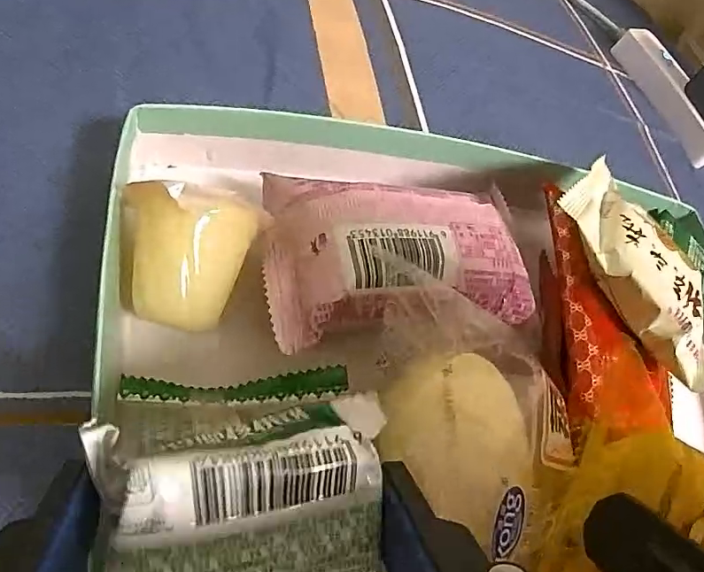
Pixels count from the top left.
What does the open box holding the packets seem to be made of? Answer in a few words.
Thin cardboard
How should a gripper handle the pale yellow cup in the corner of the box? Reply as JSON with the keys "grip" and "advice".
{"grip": "gentle", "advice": "Hold it by its sides and avoid squeezing hard, so the cup is not crushed and its lid does not come loose."}
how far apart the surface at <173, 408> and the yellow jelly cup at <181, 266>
3.9cm.
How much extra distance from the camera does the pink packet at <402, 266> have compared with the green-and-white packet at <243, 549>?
6.0cm.
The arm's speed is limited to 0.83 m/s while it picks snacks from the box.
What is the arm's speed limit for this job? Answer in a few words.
0.83 m/s
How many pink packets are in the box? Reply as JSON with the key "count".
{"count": 1}
